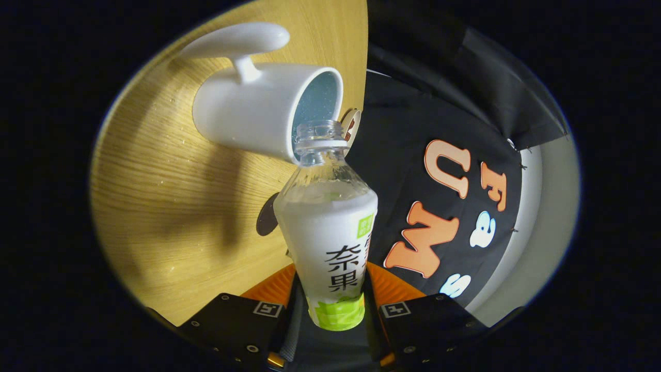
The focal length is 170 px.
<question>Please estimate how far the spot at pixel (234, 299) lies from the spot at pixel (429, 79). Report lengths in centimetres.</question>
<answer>About 105.4 centimetres</answer>
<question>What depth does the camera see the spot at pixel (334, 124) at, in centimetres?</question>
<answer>About 8.6 centimetres</answer>
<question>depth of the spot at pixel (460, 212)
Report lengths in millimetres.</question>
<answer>About 604 millimetres</answer>
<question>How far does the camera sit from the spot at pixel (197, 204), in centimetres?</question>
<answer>About 14.8 centimetres</answer>
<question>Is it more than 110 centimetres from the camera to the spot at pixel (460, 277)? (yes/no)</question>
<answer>No</answer>
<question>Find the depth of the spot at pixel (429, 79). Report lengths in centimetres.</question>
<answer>About 57.3 centimetres</answer>
